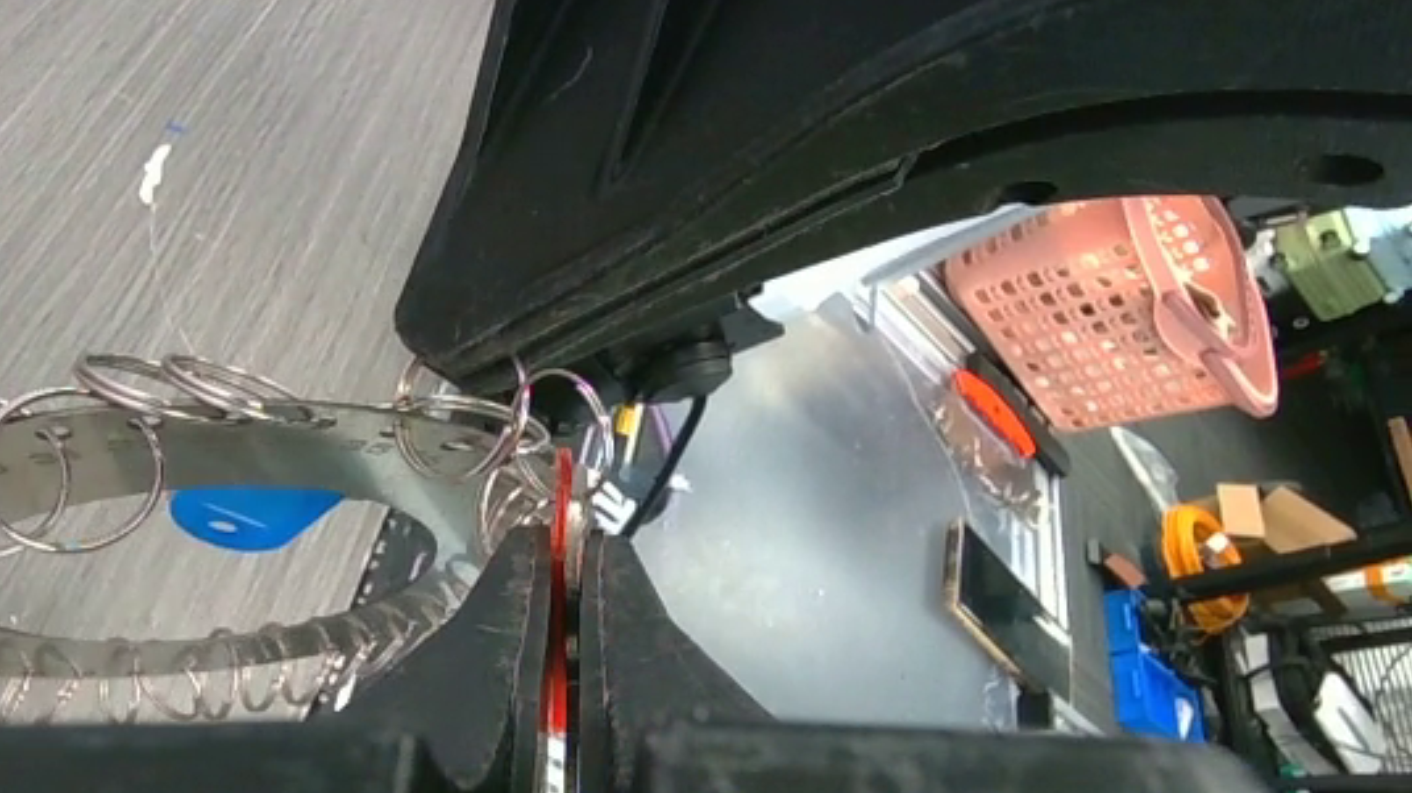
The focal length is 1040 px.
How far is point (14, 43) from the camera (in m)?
0.401
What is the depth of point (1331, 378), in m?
4.140
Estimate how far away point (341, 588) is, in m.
0.416
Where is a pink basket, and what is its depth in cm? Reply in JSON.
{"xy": [1118, 306], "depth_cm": 83.8}
